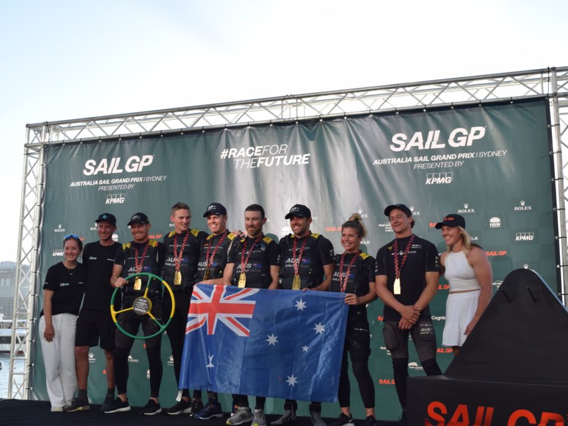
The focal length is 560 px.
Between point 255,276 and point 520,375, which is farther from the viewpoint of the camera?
point 255,276

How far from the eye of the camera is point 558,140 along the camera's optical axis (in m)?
5.78

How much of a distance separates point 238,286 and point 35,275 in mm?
3663

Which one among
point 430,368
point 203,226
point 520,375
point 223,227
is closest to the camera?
point 520,375

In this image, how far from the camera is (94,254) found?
6071 mm

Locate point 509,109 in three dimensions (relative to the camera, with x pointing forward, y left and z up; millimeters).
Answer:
(6044, -2424, 1111)

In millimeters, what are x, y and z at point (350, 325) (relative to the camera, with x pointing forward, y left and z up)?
(4801, -568, -961)

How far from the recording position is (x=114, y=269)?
5921 mm

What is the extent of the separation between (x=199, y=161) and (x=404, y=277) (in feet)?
11.2

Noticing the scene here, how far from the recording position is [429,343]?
4.65m

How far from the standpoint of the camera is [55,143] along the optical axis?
304 inches

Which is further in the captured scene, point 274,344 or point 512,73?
point 512,73

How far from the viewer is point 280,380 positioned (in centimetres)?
474

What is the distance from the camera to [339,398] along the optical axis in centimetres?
478

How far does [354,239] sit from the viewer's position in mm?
4910

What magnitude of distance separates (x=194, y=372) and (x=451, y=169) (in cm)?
343

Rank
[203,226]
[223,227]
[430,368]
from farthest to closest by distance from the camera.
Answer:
1. [203,226]
2. [223,227]
3. [430,368]

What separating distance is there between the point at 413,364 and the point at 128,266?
319 centimetres

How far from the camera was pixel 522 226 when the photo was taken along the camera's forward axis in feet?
19.0

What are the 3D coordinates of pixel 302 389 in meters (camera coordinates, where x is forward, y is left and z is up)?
(4.67, -0.15, -1.46)

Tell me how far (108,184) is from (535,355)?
20.5 ft

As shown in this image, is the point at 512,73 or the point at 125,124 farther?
the point at 125,124

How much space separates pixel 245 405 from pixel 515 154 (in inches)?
148
